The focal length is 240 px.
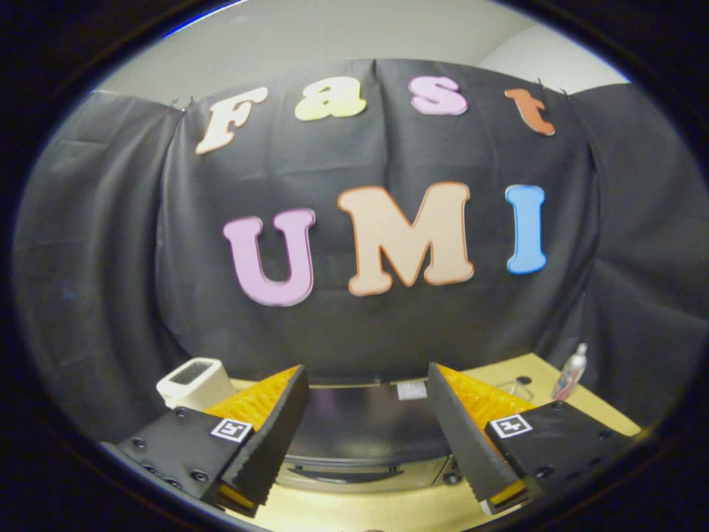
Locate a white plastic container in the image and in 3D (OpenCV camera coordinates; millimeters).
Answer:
(193, 383), at (-378, 299, 399)

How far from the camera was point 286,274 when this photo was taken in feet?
2.15

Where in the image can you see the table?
(411, 510)

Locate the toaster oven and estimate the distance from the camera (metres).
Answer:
[367, 432], 0.387 metres

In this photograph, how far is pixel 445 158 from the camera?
0.58 metres

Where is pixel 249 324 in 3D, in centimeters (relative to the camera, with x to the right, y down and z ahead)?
(-32.9, 20.5, 68.7)

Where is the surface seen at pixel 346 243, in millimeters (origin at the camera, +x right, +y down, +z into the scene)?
(-23, -67, 627)

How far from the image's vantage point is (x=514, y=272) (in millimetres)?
603

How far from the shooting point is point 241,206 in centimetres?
65.6

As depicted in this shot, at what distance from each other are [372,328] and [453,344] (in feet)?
0.84

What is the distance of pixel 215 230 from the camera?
0.67 metres

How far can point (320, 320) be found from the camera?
66.0 cm

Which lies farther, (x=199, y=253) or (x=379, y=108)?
(x=199, y=253)

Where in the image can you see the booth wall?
(116, 258)

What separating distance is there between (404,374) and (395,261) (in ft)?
1.33

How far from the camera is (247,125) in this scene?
0.63 metres

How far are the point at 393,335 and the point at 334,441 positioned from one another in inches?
14.71

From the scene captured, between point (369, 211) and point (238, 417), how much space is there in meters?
0.58

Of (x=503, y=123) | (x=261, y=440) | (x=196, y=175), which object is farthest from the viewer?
(x=196, y=175)

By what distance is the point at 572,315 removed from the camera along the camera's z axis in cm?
61.6
